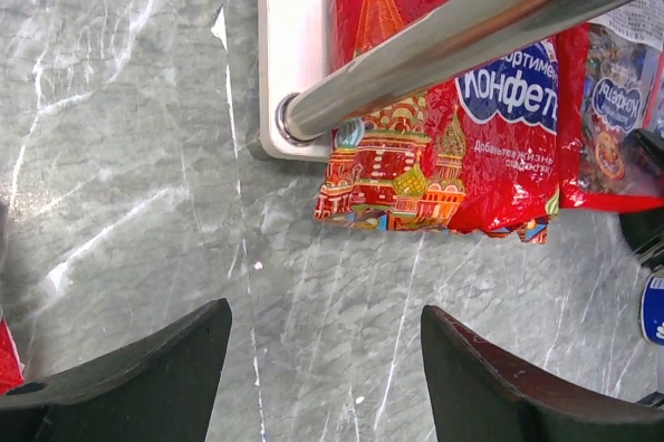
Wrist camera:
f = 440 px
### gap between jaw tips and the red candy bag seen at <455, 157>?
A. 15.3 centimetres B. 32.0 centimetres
A

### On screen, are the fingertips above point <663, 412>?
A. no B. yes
B

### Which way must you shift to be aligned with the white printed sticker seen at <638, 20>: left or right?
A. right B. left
A

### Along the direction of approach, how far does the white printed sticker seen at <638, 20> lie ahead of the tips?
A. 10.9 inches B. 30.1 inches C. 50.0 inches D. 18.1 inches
A

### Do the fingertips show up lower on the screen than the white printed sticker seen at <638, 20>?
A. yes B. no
A

